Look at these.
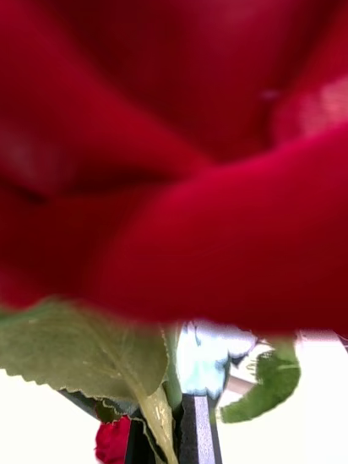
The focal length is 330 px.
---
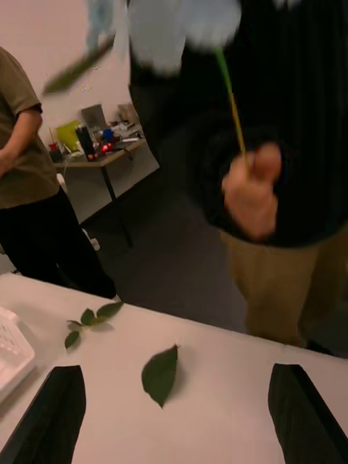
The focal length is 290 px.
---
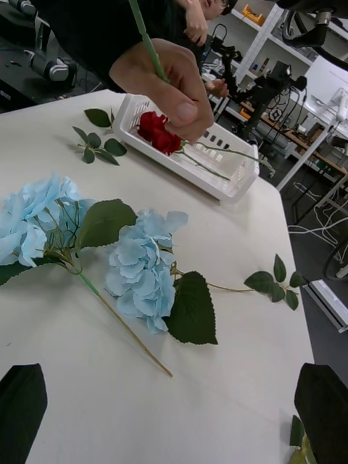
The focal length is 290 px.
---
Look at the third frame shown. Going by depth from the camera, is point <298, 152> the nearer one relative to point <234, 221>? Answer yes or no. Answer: no
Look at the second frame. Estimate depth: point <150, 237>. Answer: 2354 millimetres
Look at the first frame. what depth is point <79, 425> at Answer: 468 millimetres
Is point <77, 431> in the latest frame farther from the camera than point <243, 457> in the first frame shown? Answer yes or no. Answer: no
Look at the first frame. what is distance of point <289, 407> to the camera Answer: 612 millimetres
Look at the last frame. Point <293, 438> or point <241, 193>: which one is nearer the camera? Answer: point <293, 438>
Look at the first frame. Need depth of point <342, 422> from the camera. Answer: 608 millimetres
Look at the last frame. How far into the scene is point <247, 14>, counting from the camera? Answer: 4595 millimetres
